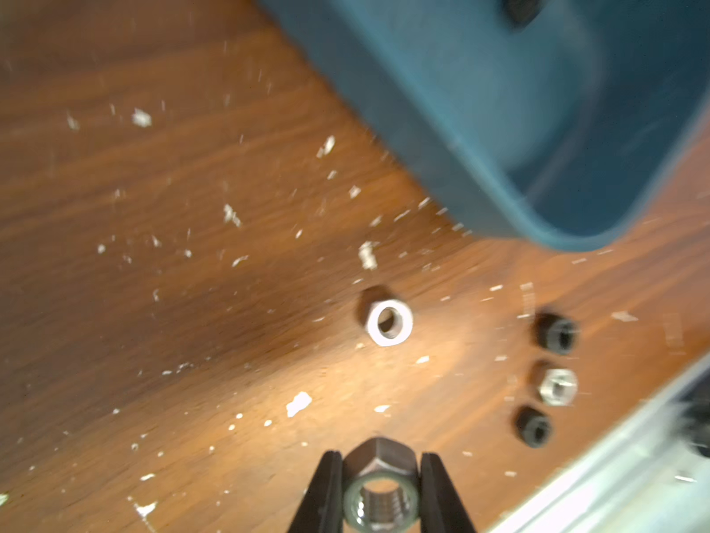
Prompt: how far is it point (x=516, y=501) to the silver nut near (x=380, y=501)
Use cm.
Response: 18.5 centimeters.

Prompt: How far is the silver nut near (x=380, y=501) from me, looking through this camera (cm)?
Response: 8.3 centimeters.

Prompt: Find which of point (x=510, y=41) and point (x=671, y=342) lies farther from the camera.
Response: Point (x=671, y=342).

Prompt: Please report the distance between the lens and point (x=459, y=306). Use cm.
Response: 18.3 centimeters.

Prompt: Please determine how far apart point (x=671, y=342) and point (x=594, y=329) are. Use cm.
Response: 9.8 centimeters.

Prompt: Check whether point (x=146, y=250) lies at a greater depth than point (x=594, y=329).
Response: No.

